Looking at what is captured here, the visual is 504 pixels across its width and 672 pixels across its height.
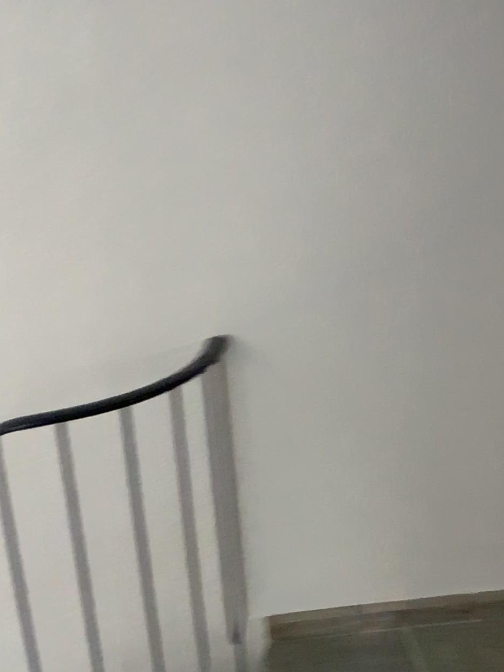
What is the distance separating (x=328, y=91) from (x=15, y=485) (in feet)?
4.17

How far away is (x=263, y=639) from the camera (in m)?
2.43

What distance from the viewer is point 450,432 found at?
2.31 m

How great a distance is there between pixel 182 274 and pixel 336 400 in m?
0.52

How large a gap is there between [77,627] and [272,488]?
0.67m

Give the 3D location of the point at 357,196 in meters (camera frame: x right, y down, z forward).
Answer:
(0.26, -0.34, 2.11)

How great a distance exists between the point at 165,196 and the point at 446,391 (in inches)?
34.9

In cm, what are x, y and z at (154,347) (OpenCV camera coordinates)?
(-25, 3, 219)

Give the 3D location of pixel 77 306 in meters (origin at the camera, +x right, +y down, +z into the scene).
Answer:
(-0.43, -0.07, 2.14)

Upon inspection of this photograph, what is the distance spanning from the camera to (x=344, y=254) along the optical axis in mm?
2143

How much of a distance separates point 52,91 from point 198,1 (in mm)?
386

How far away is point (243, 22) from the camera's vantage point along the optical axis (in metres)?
1.97

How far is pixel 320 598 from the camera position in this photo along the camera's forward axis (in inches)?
96.4

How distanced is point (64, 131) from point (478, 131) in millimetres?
983

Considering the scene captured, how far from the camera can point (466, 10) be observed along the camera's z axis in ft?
6.56

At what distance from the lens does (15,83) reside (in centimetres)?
198

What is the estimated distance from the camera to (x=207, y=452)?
2279 mm

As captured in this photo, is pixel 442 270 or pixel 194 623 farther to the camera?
pixel 194 623

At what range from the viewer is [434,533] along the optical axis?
7.88 feet
